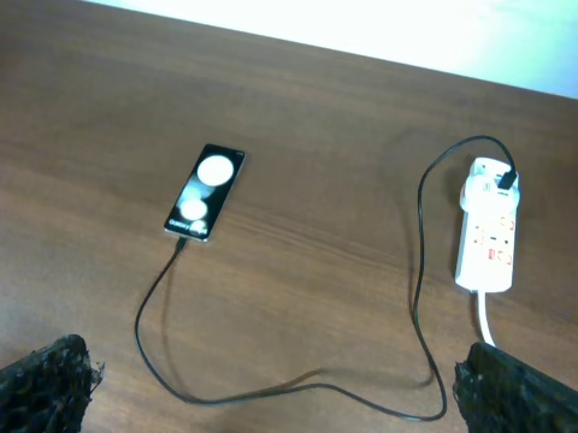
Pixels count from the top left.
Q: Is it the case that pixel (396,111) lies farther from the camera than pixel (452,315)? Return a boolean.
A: true
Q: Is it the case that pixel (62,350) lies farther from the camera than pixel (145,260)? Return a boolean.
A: false
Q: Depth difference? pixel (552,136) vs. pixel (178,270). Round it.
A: Just about 0.12 metres.
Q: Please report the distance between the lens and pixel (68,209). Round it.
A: Roughly 0.58 metres.
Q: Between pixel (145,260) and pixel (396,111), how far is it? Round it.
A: Looks like 0.48 metres.
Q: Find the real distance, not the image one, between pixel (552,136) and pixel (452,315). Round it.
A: I get 0.38 metres.
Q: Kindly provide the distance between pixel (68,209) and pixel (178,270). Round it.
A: Somewhere around 0.21 metres.
